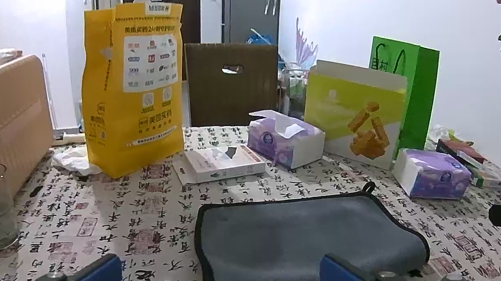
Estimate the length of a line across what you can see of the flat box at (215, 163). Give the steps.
Real size ≈ 16.8 cm
Edge pixels: (174, 168), (263, 158)
Size in the image = √((263 - 174)² + (168 - 158)²) = 90 px
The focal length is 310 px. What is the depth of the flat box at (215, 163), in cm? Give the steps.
Distance from the camera = focal length × real size / size in the image = 310 × 16.8 / 90 = 57.9 cm
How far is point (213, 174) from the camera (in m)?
0.542
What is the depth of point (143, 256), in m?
0.382
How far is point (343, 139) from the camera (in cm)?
62.7
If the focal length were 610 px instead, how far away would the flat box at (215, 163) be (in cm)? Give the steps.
Distance from the camera = focal length × real size / size in the image = 610 × 16.8 / 90 = 113.9 cm
